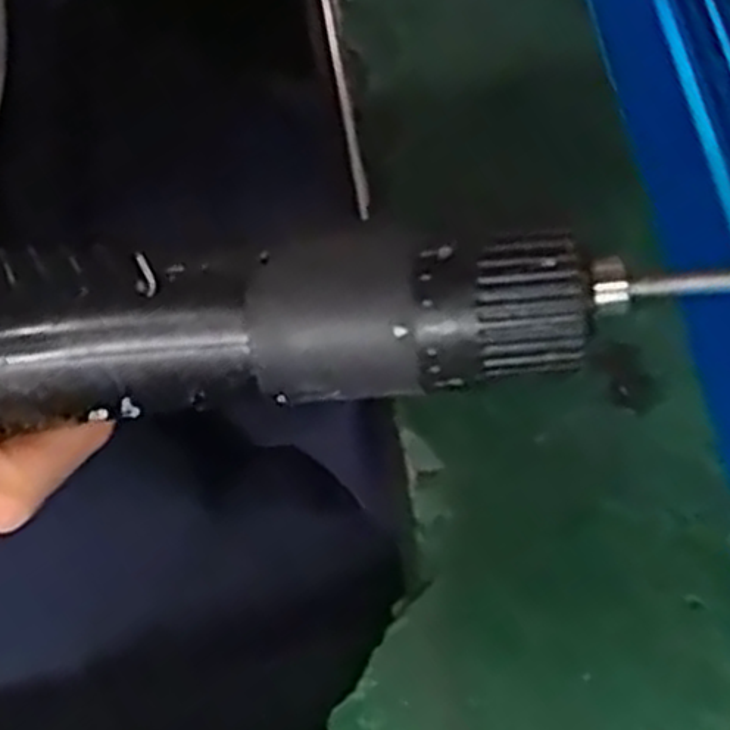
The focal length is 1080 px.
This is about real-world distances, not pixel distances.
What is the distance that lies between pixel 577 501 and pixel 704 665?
0.037 m

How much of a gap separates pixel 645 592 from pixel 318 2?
0.546ft

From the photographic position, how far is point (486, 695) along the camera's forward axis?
19.6 centimetres

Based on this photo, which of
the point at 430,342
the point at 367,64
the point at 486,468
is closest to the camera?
the point at 430,342

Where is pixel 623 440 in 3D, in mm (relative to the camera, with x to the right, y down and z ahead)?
(52, 15, 223)

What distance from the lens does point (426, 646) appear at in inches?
7.98

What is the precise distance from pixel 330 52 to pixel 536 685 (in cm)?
15.7

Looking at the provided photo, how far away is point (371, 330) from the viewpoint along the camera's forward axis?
0.196 metres

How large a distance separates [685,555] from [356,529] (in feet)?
0.615

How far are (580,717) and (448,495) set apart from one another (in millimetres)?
47

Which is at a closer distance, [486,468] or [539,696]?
[539,696]

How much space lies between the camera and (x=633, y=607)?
20.7 centimetres

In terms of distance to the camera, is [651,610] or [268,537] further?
[268,537]

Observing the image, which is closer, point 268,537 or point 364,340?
point 364,340

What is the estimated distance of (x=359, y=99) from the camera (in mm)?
260

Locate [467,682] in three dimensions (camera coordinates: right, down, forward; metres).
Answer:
(0.018, 0.057, 0.198)

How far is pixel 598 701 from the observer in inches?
7.76

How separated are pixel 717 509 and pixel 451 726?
0.221 ft

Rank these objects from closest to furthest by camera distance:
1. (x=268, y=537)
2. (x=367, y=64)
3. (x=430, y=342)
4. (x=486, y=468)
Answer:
(x=430, y=342)
(x=486, y=468)
(x=367, y=64)
(x=268, y=537)

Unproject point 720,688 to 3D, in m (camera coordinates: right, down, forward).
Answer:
(0.063, 0.057, 0.201)

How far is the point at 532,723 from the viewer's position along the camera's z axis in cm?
19.4

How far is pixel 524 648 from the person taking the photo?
0.201m

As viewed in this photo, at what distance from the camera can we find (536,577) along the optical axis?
0.208m
